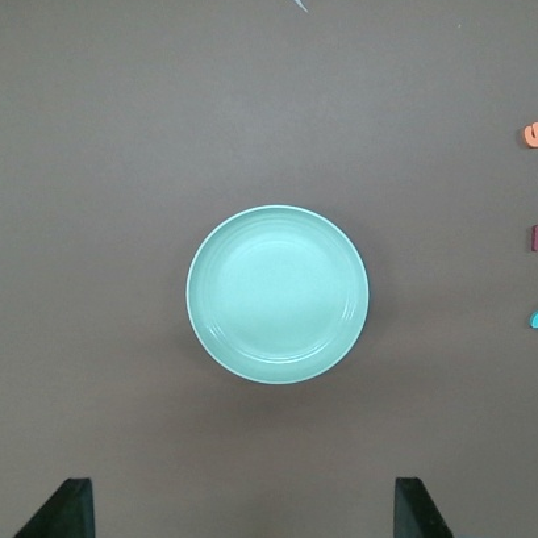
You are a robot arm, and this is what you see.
Question for the scene: gripper goes 0.2 m ahead in its facing direction — is the green plate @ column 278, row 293 still beyond it?
Answer: yes
To line the hand up with the green plate, how far left or right, and how far up or down? Round it. Answer in a sentence.
Answer: Move 0.01 m right and 0.03 m up.
